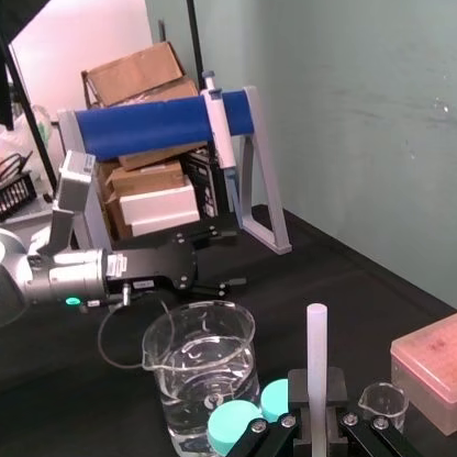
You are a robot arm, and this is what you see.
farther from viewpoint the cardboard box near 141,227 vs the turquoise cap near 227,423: the cardboard box
